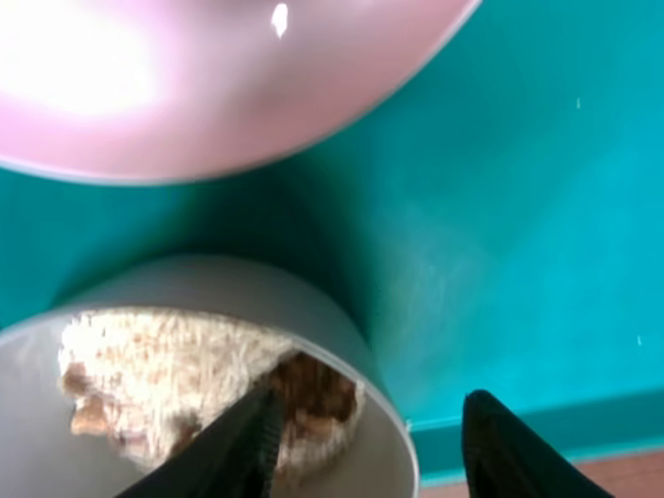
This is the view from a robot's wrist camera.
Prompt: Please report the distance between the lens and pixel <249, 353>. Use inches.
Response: I'd estimate 5.3 inches.

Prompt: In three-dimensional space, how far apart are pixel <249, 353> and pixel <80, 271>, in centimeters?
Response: My estimate is 6.0 centimeters.

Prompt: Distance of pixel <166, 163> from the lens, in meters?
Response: The camera is 0.110 meters from pixel <166, 163>.

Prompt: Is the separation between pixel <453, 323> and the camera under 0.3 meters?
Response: yes

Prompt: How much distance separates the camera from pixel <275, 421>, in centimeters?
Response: It's 9.4 centimeters away.

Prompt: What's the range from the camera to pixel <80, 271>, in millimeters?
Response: It's about 147 millimeters away.

